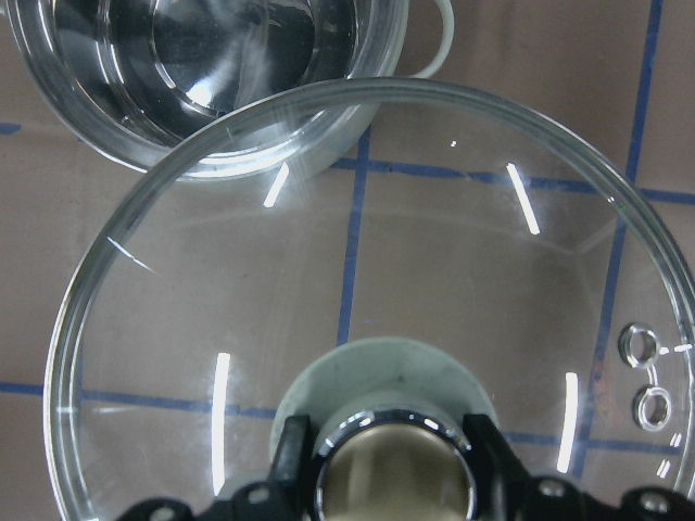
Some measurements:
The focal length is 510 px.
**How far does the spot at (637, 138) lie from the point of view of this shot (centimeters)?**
44cm.

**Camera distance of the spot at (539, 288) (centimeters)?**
45cm.

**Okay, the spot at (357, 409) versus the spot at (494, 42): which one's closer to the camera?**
The spot at (357, 409).

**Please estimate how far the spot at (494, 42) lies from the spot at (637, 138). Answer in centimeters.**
15cm.

